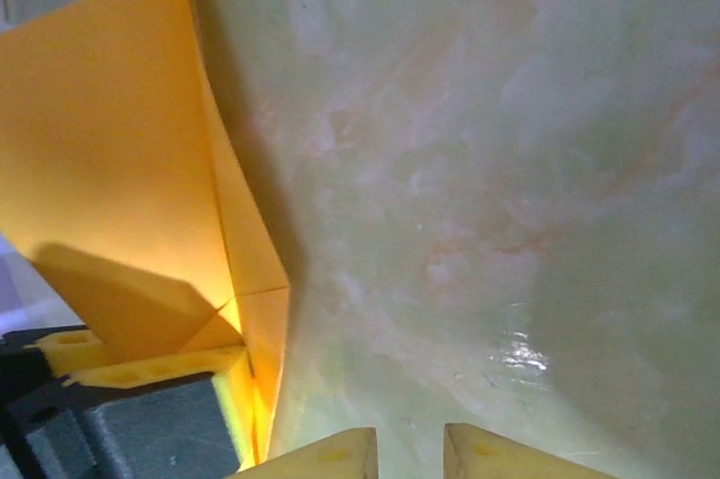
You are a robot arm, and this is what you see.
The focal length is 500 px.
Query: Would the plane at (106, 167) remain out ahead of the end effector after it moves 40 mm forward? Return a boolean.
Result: True
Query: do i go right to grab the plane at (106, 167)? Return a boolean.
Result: False
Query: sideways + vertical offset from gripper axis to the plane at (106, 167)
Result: 94 mm left; 33 mm up
